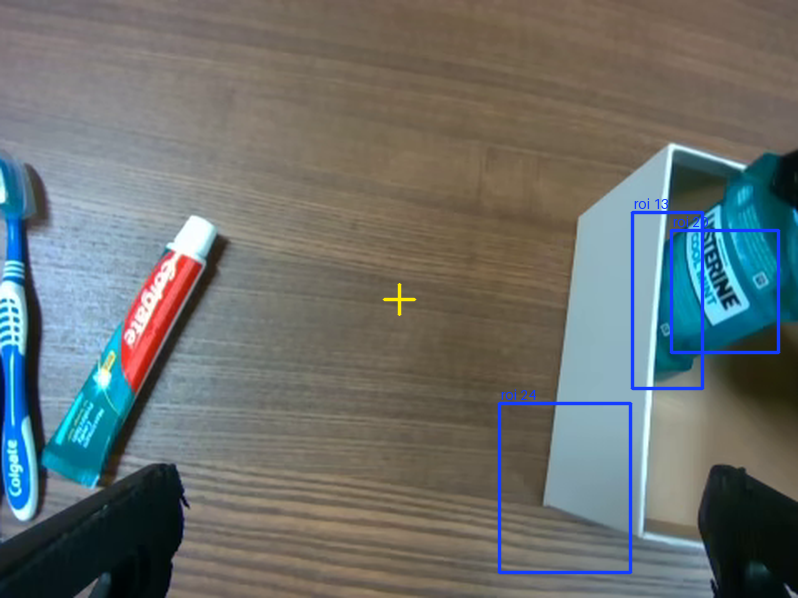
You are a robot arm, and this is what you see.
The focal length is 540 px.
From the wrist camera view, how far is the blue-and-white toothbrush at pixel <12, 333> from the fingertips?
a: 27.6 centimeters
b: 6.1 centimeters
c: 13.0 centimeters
a
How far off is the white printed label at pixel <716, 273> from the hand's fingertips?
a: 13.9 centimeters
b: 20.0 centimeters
b
